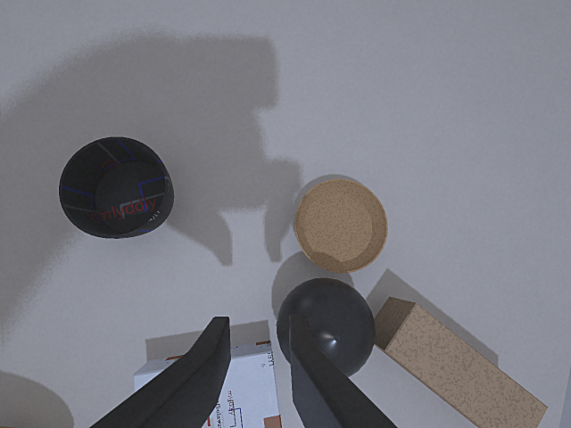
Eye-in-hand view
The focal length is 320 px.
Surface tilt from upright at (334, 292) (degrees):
39
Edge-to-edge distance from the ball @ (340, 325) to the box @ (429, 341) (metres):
0.005
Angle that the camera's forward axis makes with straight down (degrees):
10
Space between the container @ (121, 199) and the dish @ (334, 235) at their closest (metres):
0.079
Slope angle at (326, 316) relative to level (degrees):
23
